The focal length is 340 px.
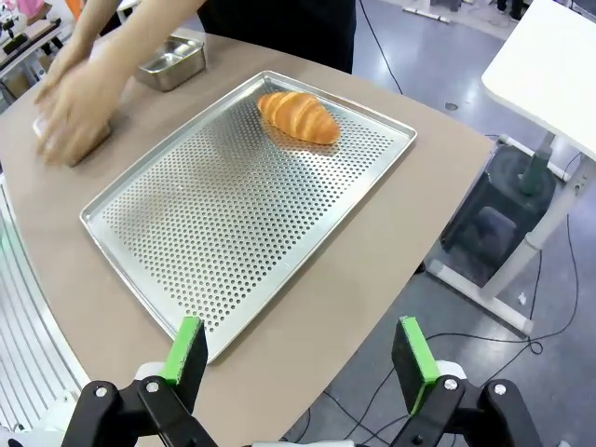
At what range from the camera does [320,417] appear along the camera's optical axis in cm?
102.0

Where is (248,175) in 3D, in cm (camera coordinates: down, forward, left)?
(-7.2, 43.9, 6.7)

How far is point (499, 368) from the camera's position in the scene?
1.021m

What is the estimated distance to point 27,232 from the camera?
1.414 feet

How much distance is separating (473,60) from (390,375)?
240.3 cm

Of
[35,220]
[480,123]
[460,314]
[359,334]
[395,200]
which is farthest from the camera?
[480,123]

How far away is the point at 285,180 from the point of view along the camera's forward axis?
1.407 ft

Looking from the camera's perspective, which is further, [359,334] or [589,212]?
[589,212]

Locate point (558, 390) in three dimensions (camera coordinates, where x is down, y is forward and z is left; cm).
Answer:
(62.5, 91.7, -101.0)

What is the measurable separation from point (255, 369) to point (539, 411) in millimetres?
1240

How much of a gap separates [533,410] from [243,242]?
1.257 meters

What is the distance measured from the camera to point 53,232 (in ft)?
1.395

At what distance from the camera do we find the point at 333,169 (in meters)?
0.432

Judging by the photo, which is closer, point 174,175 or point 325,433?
point 174,175

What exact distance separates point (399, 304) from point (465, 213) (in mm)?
417

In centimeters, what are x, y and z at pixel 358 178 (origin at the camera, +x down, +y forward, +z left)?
(-6.5, 41.9, -7.6)

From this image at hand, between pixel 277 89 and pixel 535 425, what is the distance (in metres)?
1.370

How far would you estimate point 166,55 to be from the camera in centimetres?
67.5

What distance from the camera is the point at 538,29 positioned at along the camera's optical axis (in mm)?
691

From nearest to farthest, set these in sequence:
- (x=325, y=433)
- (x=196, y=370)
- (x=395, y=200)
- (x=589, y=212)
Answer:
1. (x=196, y=370)
2. (x=395, y=200)
3. (x=325, y=433)
4. (x=589, y=212)

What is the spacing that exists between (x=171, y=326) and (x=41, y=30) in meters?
1.341

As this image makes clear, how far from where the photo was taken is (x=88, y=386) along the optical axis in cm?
8.1

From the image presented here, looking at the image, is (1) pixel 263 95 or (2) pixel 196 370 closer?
(2) pixel 196 370
